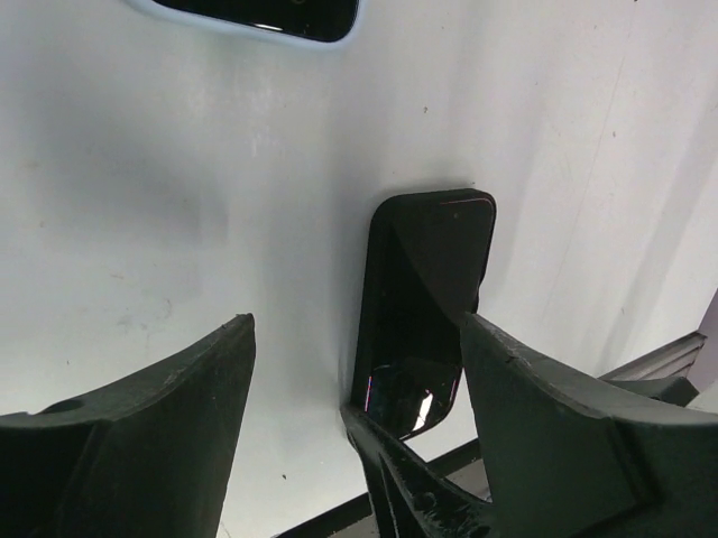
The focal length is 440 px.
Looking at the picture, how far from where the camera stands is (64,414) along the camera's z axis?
0.220 feet

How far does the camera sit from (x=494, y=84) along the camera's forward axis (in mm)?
210

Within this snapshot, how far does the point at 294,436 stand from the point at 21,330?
0.432 ft

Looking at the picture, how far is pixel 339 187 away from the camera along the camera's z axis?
18.1cm

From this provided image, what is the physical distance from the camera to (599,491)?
6.5 centimetres

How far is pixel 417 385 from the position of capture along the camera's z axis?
25.7 cm

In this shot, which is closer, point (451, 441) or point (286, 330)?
point (286, 330)

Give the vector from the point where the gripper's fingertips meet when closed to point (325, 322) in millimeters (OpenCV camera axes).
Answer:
(-15, 6, 56)

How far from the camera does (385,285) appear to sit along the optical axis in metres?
0.207

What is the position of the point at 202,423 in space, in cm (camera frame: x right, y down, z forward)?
(-3.7, 3.5, 10.0)

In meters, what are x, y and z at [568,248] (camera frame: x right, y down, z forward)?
(0.147, -0.017, 0.313)

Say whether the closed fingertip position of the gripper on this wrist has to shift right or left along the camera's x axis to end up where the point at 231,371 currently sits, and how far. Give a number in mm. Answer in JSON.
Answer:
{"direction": "left", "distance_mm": 35}

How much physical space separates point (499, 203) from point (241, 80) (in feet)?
0.520

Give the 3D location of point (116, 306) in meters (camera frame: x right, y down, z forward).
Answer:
(-0.083, 0.011, 0.147)

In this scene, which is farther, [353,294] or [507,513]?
[353,294]

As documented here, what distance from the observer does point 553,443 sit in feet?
0.258

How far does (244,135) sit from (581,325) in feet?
1.117

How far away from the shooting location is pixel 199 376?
0.323 ft

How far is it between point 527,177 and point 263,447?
206 millimetres

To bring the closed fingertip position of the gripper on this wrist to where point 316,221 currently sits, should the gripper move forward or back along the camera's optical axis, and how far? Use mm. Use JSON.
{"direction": "forward", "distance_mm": 31}

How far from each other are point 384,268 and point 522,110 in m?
0.114

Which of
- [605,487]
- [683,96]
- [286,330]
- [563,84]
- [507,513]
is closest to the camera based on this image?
[605,487]

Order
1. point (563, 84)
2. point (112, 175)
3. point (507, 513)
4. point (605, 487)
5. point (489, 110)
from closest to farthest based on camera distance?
point (605, 487)
point (507, 513)
point (112, 175)
point (489, 110)
point (563, 84)

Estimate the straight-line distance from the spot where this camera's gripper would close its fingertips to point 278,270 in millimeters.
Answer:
48

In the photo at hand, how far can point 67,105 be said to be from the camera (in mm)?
119

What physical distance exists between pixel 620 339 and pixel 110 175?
48.3cm
